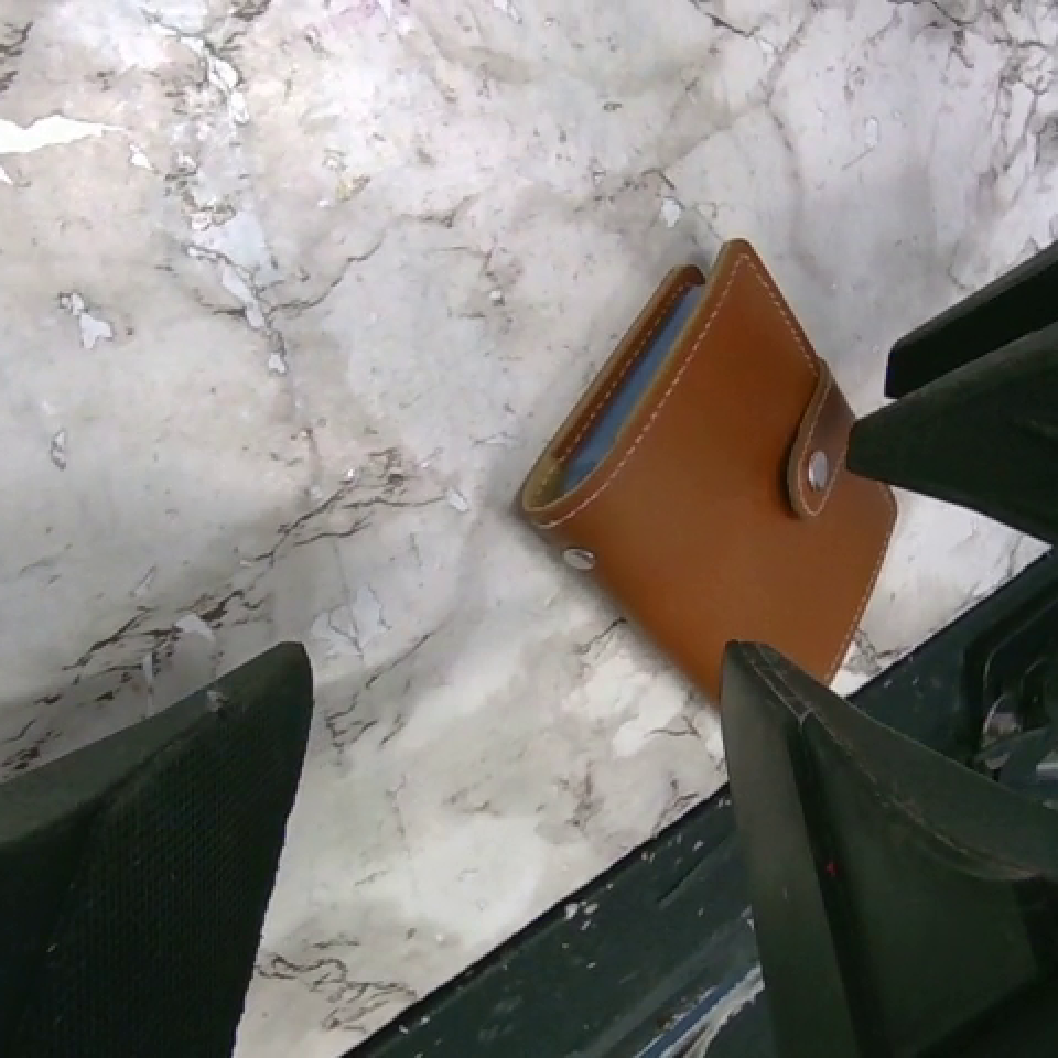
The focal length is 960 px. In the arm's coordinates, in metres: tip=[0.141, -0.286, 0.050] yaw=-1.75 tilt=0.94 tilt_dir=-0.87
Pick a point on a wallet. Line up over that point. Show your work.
Wallet: at (691, 494)
Going straight down, the gripper lands at: (372, 604)
Gap right in the picture ≈ 0.066 m
Gap up in the picture ≈ 0.017 m
Picture right, in the arm's axes = (cos(yaw), sin(yaw)) = (cos(-1.75), sin(-1.75)) = (-0.178, -0.984)
Picture up, in the arm's axes = (-sin(yaw), cos(yaw)) = (0.984, -0.178)
Move = gap right × picture right + gap up × picture up = 0.066 × (-0.178, -0.984) + 0.017 × (0.984, -0.178) = (0.005, -0.068) m
Goal = tip + move = (0.141, -0.286) + (0.005, -0.068) = (0.146, -0.354) m
Distance to move = √(0.005² + (-0.068)²) = 0.068 m
Lined up before the move (within 0.02 m)? 0.068 ≥ 0.02, so no
